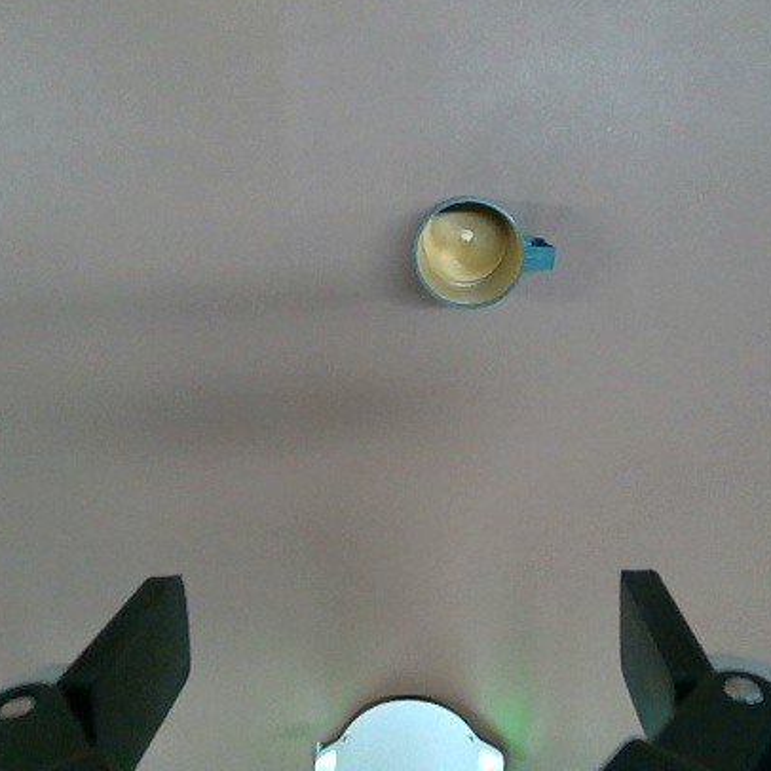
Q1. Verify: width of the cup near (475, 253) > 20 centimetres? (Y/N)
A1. N.

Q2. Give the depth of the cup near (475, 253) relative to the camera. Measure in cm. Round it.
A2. ~63 centimetres.

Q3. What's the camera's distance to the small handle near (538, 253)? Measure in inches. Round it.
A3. ~24 inches.

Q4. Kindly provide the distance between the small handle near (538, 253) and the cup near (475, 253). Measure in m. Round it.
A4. ~0.06 metres.

